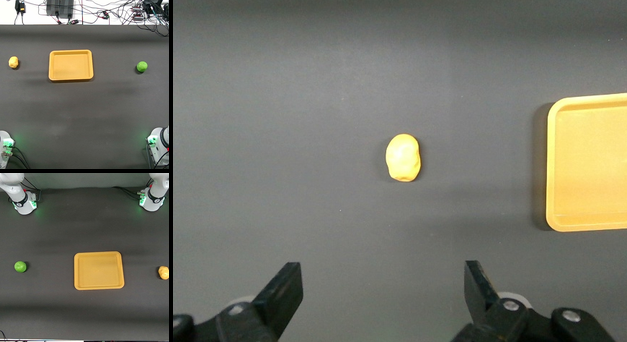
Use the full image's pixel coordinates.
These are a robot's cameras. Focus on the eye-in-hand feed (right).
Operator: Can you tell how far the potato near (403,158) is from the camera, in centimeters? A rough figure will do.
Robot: ~52 centimeters
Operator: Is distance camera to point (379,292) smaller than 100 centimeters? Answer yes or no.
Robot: Yes
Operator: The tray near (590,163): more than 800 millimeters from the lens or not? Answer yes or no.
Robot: No
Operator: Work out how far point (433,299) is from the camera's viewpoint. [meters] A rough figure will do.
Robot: ~0.63 meters
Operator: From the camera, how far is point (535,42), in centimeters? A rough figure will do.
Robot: ~53 centimeters
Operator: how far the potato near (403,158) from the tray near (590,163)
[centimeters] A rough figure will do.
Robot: ~38 centimeters
